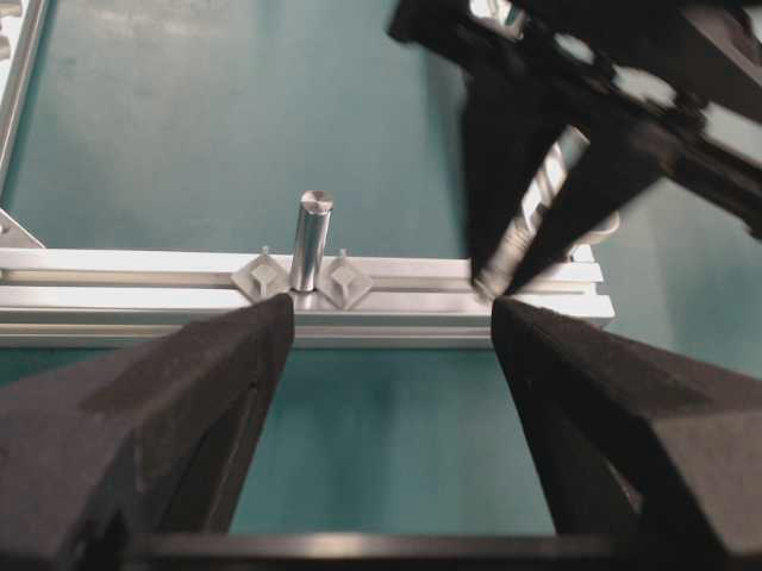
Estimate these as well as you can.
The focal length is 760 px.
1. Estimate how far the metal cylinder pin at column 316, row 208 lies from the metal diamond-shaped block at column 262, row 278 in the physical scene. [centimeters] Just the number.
5
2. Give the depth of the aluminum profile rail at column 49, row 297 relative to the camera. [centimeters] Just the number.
30
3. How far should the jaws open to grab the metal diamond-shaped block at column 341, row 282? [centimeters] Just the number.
2
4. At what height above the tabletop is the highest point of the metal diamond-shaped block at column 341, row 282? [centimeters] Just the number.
3
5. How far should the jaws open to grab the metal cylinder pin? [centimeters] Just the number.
1
